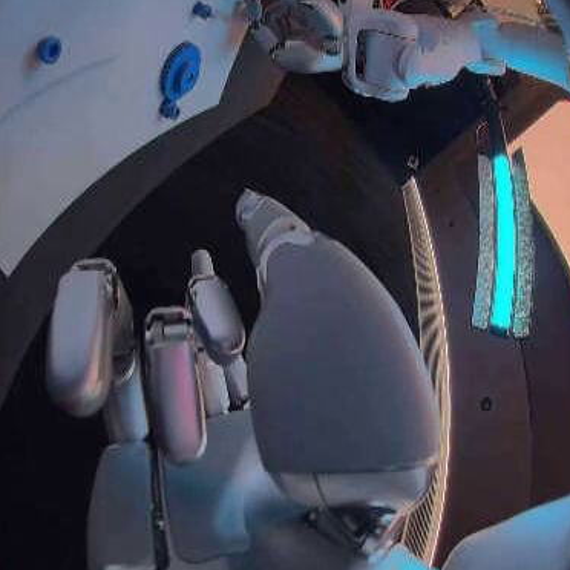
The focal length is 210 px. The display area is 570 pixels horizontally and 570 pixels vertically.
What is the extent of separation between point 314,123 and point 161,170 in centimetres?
170.9

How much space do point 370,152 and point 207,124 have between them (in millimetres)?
2401

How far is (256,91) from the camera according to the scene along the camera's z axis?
479mm

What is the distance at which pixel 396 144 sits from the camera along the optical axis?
7.498 feet

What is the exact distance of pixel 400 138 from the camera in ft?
7.264

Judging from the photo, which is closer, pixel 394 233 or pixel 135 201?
pixel 135 201

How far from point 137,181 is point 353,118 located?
2767 millimetres

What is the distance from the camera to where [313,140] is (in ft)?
4.867

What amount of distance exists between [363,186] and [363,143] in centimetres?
82.9

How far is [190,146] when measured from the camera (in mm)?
354

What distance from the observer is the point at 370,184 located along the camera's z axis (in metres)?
1.821

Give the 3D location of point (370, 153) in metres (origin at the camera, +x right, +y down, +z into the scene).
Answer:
(1.025, -1.228, 2.179)

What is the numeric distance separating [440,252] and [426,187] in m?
0.912

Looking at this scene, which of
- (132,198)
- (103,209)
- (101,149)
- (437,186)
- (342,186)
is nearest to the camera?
(101,149)

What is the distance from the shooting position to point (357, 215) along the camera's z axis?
147.0cm

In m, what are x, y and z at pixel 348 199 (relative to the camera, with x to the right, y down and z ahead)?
(0.476, -0.501, 1.461)

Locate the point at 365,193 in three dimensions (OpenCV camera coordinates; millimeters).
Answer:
(707, -629, 1680)

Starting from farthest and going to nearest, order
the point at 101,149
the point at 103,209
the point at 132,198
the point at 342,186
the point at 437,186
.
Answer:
1. the point at 437,186
2. the point at 342,186
3. the point at 132,198
4. the point at 103,209
5. the point at 101,149

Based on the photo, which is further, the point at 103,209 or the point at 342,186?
the point at 342,186

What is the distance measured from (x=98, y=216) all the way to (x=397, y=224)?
7.370ft

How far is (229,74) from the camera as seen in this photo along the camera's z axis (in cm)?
29.2

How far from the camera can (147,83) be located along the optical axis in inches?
5.75
